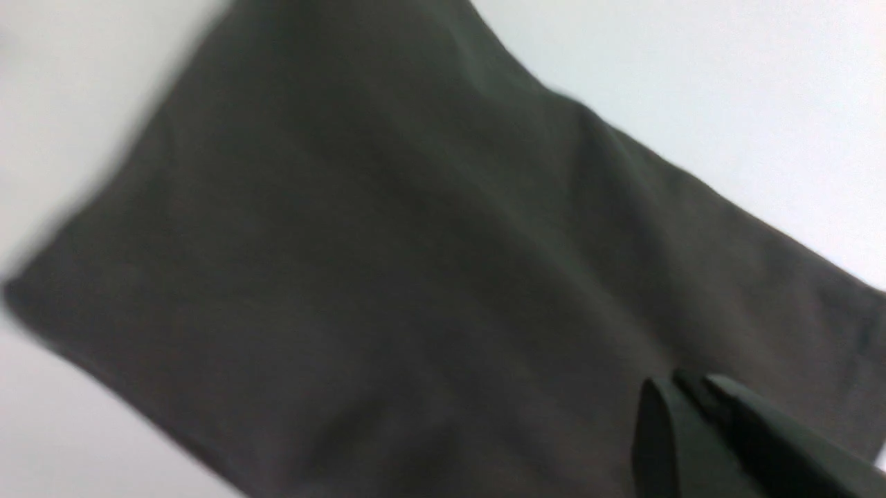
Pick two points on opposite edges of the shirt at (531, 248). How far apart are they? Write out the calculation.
True size ≈ 36.0 cm
Endpoints: (41, 248), (806, 248)
Apparent size = 806 − 41 = 765 px
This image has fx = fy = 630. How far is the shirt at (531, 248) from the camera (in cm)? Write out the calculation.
Distance from the camera = focal length × true size ÷ apparent size = 630 × 36.0 ÷ 765 = 29.6 cm
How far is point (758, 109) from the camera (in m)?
0.322
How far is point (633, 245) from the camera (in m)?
0.299
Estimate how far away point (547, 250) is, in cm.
29.4
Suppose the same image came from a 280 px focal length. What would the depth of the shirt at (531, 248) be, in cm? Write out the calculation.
Distance from the camera = focal length × true size ÷ apparent size = 280 × 36.0 ÷ 765 = 13.2 cm
